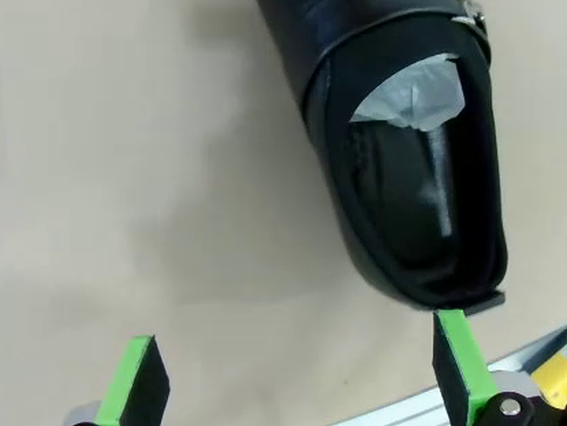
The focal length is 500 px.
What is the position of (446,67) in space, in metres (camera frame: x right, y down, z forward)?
(0.057, -0.051, 0.163)

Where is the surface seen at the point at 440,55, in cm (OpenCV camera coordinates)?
(5.3, -5.3, 15.6)

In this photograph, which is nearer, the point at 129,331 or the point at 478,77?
the point at 478,77

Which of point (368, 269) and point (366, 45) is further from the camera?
point (368, 269)

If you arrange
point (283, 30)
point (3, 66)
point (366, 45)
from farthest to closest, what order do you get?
point (3, 66) → point (283, 30) → point (366, 45)

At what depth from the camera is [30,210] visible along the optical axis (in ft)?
0.820

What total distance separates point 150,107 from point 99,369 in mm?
162

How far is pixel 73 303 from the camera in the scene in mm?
268

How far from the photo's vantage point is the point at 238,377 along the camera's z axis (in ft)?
0.964

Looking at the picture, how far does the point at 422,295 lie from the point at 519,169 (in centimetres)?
13.8

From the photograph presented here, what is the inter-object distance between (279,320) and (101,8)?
0.649ft

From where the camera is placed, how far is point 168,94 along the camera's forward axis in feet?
0.795

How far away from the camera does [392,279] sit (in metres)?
0.190

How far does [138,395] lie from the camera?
11.4cm

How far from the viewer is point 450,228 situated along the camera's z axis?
192 millimetres

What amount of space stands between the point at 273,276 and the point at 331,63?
0.472ft

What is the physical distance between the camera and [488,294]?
18.3 cm
